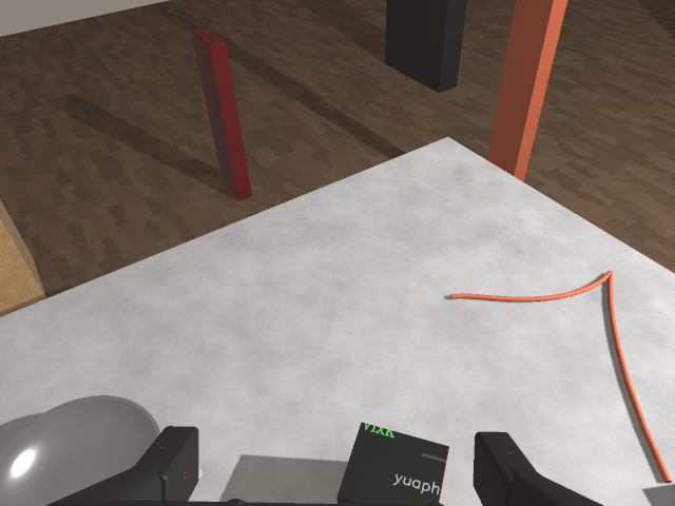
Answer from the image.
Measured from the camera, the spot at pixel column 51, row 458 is 47.2 cm away.
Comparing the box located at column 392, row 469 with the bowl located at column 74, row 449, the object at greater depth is the bowl.
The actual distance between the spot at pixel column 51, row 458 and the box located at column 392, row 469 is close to 30.4 cm.
